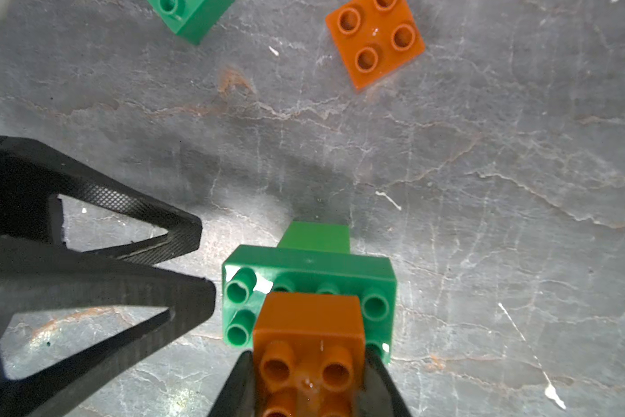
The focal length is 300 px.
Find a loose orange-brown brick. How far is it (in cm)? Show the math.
Pixel: (375, 30)
Edge pixels: (338, 49), (412, 15)
Size in the image = sqrt((412 - 338)^2 + (49 - 15)^2) = 81 px
Physical size: about 3.2 cm
Depth = focal length * physical size / size in the image = 300 * 3.2 / 81 = 11.9 cm
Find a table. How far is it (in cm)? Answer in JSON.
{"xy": [536, 167], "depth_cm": 14.3}
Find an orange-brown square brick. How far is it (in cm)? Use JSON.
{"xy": [308, 325], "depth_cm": 8.6}
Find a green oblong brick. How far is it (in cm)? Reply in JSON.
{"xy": [308, 266], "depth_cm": 11.0}
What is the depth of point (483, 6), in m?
0.135
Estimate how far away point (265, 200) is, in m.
0.164
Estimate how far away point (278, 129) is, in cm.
15.6
